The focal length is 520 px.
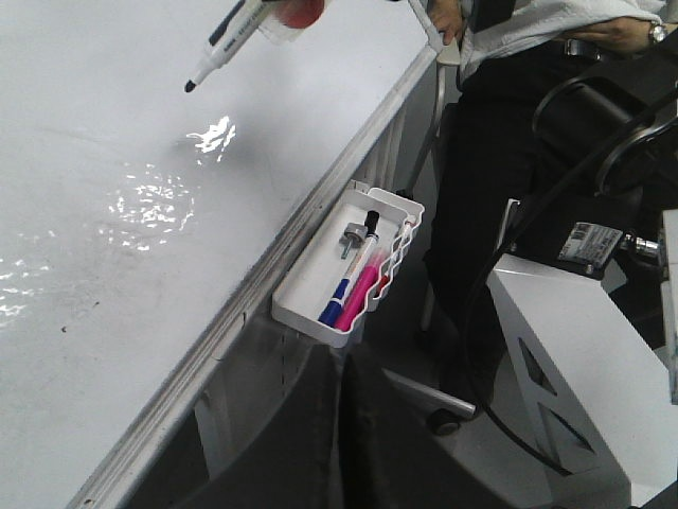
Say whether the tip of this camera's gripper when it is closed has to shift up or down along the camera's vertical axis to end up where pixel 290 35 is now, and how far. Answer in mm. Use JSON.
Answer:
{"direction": "up", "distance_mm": 137}

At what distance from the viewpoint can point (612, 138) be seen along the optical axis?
394mm

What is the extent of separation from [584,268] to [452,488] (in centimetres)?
49.1

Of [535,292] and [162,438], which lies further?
[535,292]

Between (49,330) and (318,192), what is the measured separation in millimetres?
210

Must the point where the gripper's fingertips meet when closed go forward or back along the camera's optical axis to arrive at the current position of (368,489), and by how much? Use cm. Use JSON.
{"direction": "back", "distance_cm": 5.1}

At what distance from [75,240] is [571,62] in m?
1.007

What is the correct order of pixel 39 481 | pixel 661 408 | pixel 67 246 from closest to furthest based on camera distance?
pixel 39 481 → pixel 67 246 → pixel 661 408

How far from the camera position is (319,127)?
1.380 ft

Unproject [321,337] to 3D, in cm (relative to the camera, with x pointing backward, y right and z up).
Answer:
(-50.4, -1.8, -10.1)

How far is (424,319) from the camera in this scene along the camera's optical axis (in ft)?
4.322

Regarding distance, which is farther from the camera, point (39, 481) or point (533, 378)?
point (533, 378)

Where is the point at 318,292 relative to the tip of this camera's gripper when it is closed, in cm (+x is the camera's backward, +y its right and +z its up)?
(-42.6, -2.2, -2.8)

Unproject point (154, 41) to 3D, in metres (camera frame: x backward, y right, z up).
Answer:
(-0.318, -0.112, 0.115)

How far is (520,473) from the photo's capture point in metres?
1.161

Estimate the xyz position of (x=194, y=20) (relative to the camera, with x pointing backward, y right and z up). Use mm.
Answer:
(-346, -96, 140)

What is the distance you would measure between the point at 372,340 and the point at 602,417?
2.923 feet

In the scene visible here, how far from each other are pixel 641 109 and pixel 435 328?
0.957m

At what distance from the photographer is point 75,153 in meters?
0.266

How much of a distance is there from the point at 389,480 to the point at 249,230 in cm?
28.3

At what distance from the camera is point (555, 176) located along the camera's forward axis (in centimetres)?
45.2

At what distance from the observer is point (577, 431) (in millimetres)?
482

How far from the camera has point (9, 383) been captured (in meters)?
0.221

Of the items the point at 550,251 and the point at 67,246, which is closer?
the point at 67,246

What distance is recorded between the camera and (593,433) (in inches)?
18.18

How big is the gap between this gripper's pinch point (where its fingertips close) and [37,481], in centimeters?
17.9

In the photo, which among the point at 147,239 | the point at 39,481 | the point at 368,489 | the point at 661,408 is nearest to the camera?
the point at 368,489
